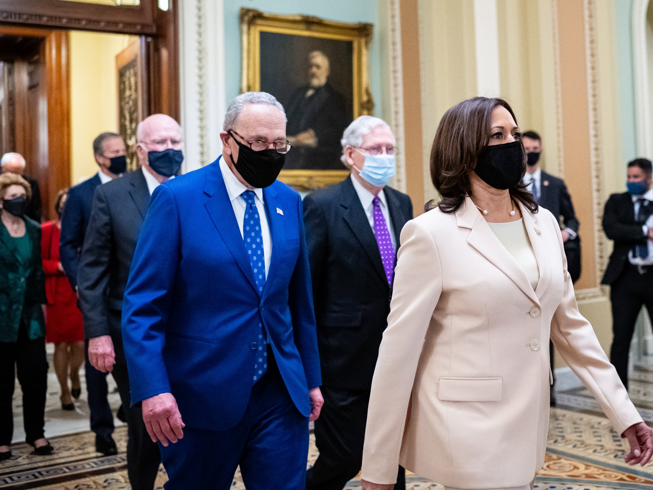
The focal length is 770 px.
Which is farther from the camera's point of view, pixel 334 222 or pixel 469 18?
pixel 469 18

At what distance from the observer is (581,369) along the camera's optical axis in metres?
2.23

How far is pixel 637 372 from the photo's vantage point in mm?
7855

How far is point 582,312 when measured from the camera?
7.44m

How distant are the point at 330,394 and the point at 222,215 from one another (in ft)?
4.12

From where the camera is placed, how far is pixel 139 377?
7.42 ft

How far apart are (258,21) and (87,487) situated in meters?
4.28

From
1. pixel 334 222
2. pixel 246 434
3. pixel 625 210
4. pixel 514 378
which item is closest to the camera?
pixel 514 378

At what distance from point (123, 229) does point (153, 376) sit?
5.17ft

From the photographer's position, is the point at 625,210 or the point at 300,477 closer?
the point at 300,477

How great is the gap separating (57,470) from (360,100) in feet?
14.3

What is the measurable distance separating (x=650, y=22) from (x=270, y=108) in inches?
353

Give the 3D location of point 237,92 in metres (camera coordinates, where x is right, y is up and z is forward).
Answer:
(-0.79, 1.36, 6.83)

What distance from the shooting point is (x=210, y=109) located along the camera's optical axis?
257 inches

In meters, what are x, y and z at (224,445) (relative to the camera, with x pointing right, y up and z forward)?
(-0.32, -0.63, 2.43)

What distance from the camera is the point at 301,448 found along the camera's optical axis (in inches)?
99.9

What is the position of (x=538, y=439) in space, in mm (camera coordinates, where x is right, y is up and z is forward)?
(574, -525, 2076)

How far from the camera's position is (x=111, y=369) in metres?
3.69

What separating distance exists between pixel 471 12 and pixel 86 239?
186 inches

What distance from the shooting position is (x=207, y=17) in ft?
21.5

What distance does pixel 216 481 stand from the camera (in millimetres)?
2451

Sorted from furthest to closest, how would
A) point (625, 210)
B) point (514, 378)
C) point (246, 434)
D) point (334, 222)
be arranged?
point (625, 210)
point (334, 222)
point (246, 434)
point (514, 378)

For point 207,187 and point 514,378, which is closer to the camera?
point 514,378
